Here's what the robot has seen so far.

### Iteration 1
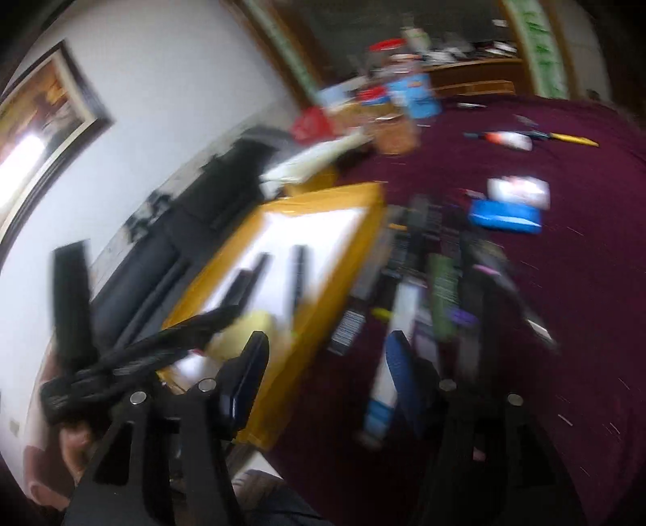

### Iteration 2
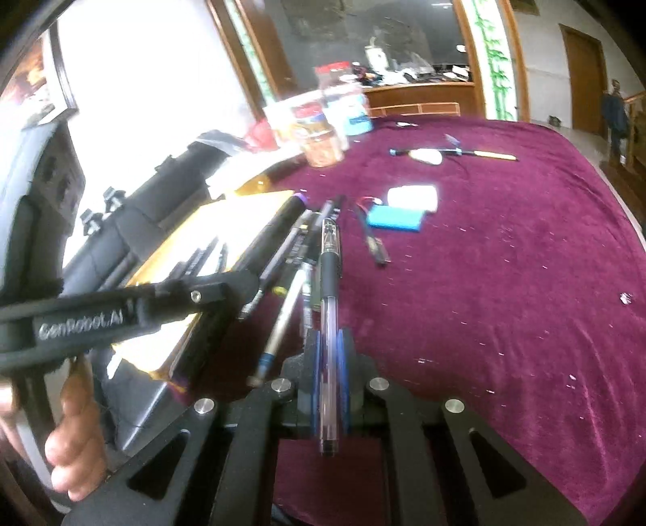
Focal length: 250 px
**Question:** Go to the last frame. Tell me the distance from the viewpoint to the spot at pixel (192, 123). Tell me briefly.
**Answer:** About 1288 millimetres from the camera.

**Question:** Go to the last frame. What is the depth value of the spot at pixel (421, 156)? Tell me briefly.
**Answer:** 386 millimetres from the camera.

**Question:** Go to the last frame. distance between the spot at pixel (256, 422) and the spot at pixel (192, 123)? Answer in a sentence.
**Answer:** My estimate is 1848 millimetres.

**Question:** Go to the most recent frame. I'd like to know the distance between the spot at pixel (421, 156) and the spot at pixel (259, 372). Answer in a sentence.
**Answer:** My estimate is 420 millimetres.

